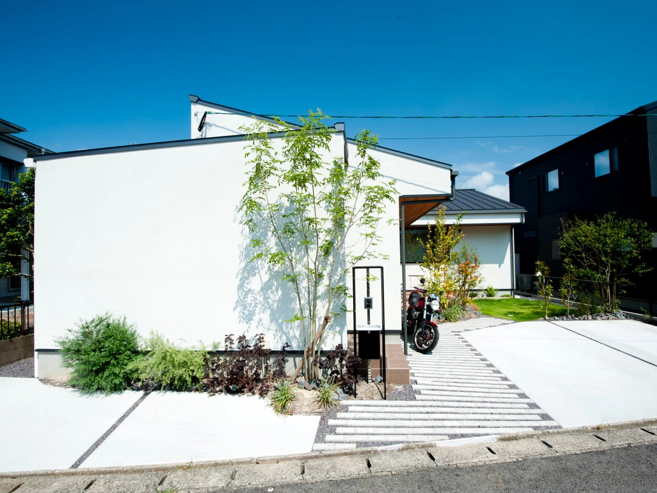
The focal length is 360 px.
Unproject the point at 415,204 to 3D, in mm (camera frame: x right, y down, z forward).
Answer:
(1640, -781, 6580)

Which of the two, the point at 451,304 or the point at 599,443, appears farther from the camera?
the point at 451,304

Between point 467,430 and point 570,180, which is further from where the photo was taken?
point 570,180

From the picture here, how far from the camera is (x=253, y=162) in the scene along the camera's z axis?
4915 mm

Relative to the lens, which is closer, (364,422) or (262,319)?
(364,422)

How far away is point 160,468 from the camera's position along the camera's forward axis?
3054 millimetres

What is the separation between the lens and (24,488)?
287cm

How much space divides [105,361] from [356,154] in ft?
13.6

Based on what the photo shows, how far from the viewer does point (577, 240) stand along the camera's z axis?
8.46 m

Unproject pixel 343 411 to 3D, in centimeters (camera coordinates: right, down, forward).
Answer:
(17, 182, 392)

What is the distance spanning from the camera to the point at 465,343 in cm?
645

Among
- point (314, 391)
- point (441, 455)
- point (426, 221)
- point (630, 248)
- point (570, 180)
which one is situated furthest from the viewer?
point (570, 180)

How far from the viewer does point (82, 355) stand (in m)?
4.61

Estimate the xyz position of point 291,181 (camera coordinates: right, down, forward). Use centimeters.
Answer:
(-47, -83, 454)

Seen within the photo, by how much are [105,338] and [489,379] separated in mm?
5088

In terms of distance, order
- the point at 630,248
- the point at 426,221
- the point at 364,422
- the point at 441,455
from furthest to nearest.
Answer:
the point at 426,221 → the point at 630,248 → the point at 364,422 → the point at 441,455

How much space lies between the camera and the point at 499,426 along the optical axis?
351cm

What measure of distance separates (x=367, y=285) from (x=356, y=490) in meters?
2.42

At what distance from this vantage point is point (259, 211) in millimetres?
4782

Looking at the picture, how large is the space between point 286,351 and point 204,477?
6.74 ft

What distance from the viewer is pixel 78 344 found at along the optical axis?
4684 millimetres

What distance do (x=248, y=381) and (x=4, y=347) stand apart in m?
4.21

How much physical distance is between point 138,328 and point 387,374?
3499 mm
